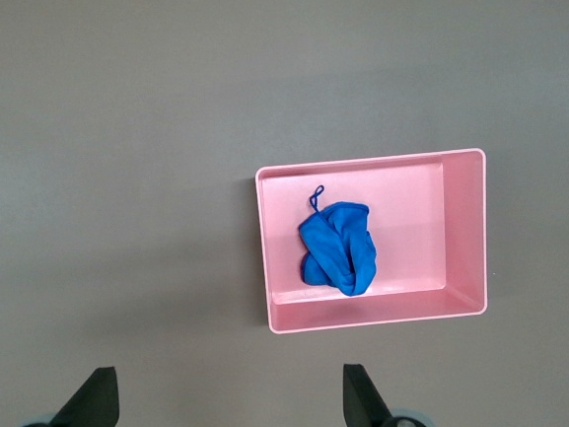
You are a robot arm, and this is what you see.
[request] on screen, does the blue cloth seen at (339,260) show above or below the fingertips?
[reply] Above
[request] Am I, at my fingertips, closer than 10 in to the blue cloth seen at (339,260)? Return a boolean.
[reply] False
